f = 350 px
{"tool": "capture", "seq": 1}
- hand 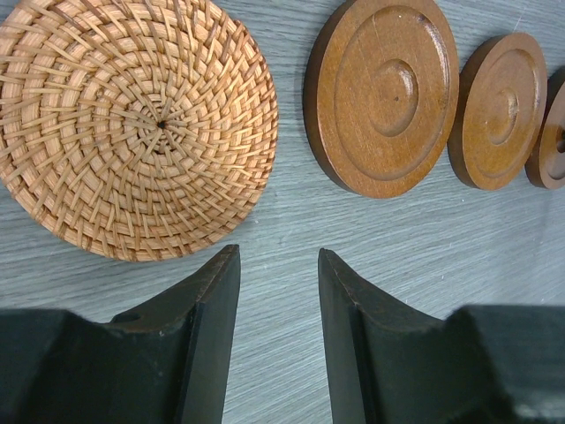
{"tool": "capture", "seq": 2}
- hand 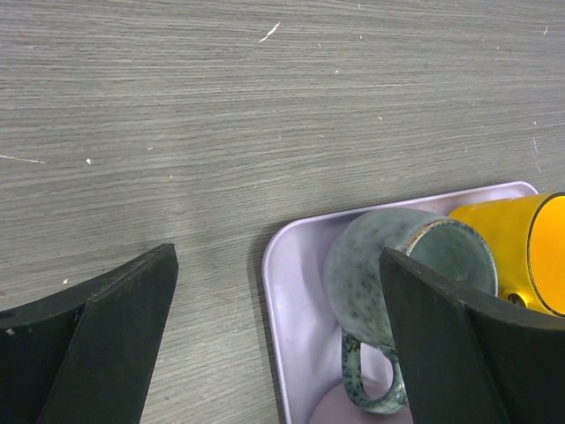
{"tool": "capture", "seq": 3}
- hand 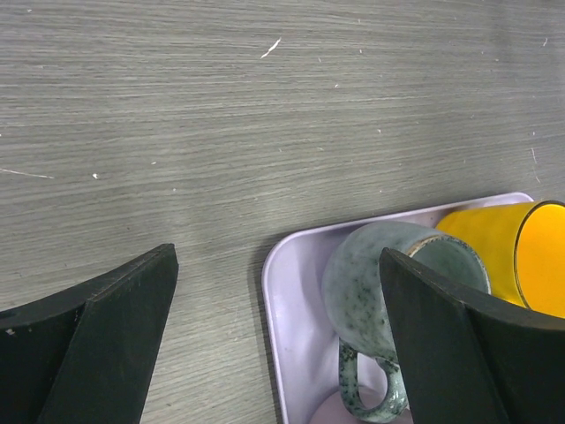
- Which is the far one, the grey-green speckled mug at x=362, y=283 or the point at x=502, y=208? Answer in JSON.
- {"estimate": "point at x=502, y=208"}
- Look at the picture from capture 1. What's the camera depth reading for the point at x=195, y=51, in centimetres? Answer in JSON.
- {"estimate_cm": 13.0}
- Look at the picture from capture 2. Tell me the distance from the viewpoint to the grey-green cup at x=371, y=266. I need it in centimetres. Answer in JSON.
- {"estimate_cm": 19.6}
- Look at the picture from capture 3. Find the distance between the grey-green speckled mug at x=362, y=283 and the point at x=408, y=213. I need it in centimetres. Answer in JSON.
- {"estimate_cm": 11.4}
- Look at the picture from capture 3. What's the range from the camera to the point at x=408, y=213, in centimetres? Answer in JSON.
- {"estimate_cm": 29.2}
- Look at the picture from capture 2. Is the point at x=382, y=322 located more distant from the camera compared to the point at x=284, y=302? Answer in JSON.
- {"estimate": false}
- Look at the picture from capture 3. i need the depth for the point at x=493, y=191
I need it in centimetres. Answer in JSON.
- {"estimate_cm": 35.0}
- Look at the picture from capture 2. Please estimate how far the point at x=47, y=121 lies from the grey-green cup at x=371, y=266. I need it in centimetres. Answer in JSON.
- {"estimate_cm": 20.7}
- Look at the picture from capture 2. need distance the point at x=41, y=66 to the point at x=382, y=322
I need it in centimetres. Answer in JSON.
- {"estimate_cm": 24.7}
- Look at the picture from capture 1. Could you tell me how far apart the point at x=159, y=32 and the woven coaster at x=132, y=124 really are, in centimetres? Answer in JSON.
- {"estimate_cm": 3.4}
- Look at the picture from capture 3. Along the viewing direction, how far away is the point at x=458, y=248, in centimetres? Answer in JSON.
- {"estimate_cm": 21.4}
